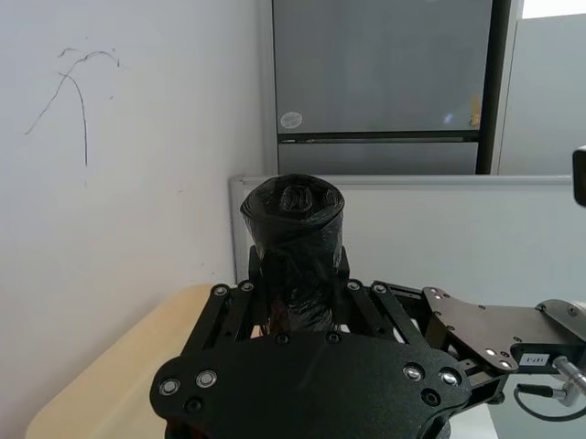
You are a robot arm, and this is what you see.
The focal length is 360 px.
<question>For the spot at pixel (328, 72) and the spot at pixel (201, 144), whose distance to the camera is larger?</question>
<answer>The spot at pixel (328, 72).</answer>
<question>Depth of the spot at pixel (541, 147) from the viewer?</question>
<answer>Around 96.4cm.</answer>
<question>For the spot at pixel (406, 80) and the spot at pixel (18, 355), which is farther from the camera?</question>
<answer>The spot at pixel (406, 80).</answer>
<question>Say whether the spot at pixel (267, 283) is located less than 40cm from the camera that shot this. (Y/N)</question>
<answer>Y.</answer>
